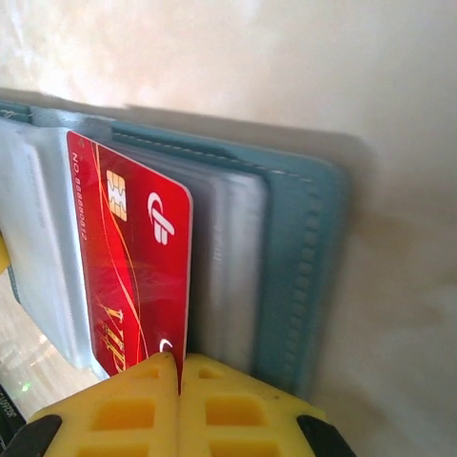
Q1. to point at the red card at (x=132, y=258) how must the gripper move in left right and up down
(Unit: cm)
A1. Pointing the fingers straight at the red card at (x=132, y=258) calls for a shift of 1.2 cm to the left and 2.5 cm up.

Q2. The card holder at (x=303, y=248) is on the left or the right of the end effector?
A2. Relative to my fingers, the card holder at (x=303, y=248) is on my right.

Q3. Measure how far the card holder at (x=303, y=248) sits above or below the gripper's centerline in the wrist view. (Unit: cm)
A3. The TCP, moving up or down in the tool frame to center on the card holder at (x=303, y=248), needs to go 4.1 cm up.

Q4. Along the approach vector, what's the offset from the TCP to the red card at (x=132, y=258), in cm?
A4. Projected onto the approach axis, the distance from the fingertips to the red card at (x=132, y=258) comes to 1.5 cm.

